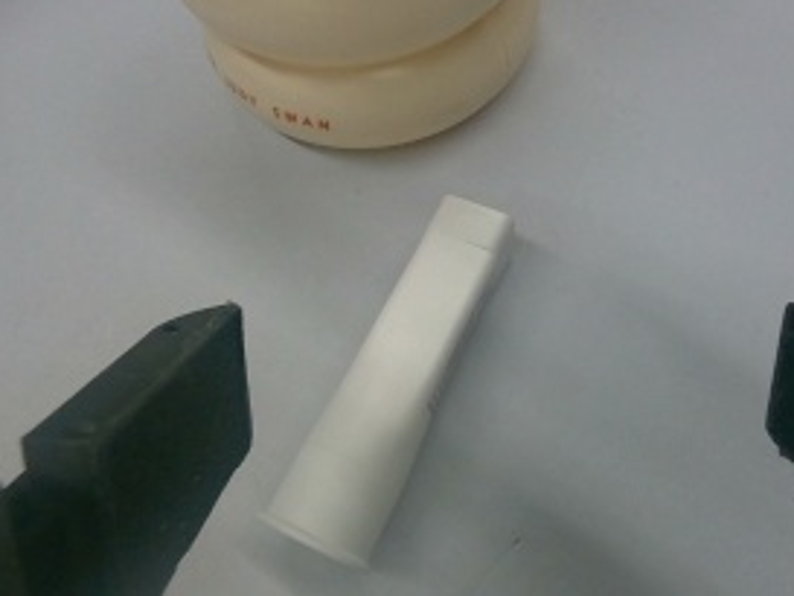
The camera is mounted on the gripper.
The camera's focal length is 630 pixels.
The estimated length of the white tube is 8.6 cm.
Measured across, the white tube comes to 2.1 cm.
